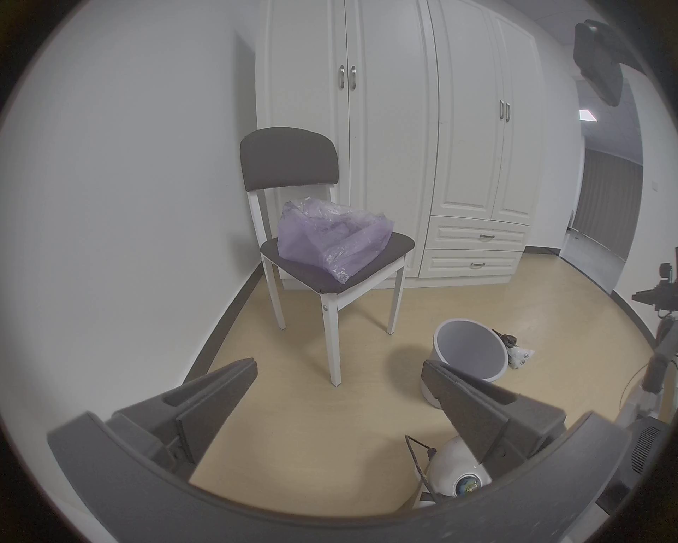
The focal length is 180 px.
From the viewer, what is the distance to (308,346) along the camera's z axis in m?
0.726

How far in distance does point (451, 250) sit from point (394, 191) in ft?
1.535

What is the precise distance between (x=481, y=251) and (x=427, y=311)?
1.666 ft

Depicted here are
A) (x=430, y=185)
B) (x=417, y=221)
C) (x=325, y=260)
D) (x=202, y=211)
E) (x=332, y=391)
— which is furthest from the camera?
(x=417, y=221)

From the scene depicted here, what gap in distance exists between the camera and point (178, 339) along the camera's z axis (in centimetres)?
48.1

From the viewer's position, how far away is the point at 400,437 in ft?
1.345

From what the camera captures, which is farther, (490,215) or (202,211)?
(490,215)

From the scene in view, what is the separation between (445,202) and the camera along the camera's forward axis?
78.5 cm

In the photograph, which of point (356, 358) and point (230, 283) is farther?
point (230, 283)

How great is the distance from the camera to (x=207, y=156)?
0.609m

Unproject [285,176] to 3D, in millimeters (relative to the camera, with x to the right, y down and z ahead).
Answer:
(-176, -316, 550)

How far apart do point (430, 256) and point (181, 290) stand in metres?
1.149

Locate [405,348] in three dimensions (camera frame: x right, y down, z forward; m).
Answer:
(0.277, 0.313, 0.699)

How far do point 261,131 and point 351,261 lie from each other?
0.504 metres

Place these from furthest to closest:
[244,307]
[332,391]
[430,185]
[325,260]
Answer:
[244,307]
[430,185]
[332,391]
[325,260]

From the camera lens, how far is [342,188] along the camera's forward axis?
773mm

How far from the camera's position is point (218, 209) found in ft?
2.426

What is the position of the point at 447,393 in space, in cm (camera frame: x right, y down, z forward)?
(4.9, 5.4, 6.5)

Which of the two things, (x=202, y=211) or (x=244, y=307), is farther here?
(x=244, y=307)

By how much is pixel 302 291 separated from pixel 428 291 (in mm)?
753

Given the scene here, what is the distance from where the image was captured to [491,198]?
0.757 m

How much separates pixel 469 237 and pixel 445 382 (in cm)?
107.6

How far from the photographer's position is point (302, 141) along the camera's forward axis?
550mm
